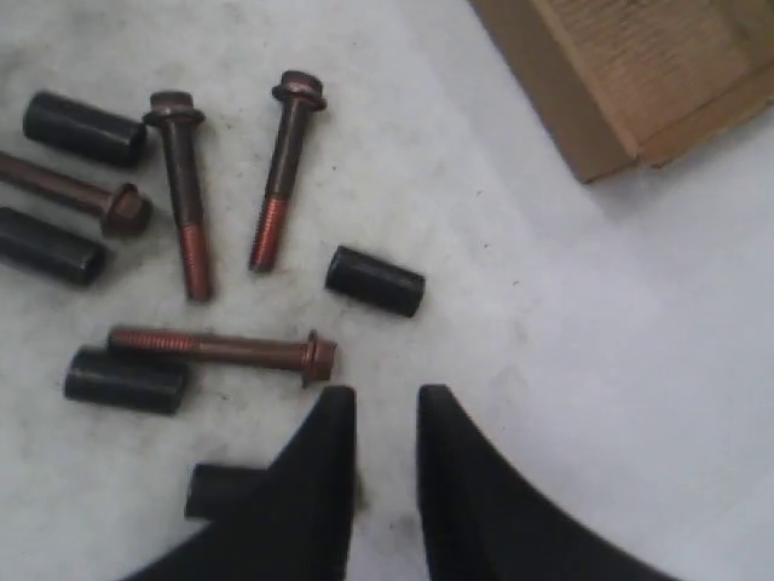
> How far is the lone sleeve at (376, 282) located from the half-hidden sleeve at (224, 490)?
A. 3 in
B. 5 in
A
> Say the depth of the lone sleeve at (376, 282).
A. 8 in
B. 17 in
A
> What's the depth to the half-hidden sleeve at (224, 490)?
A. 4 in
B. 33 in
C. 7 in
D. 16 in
C
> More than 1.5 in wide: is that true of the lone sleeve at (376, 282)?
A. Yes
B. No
B
